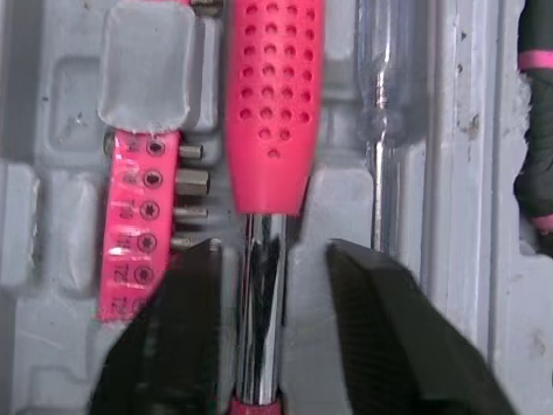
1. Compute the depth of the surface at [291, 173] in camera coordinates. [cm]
about 10.3 cm
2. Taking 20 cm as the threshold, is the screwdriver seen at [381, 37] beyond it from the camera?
no
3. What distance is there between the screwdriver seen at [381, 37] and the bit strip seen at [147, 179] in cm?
about 6.8 cm
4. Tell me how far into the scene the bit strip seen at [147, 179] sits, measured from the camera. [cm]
about 10.6 cm
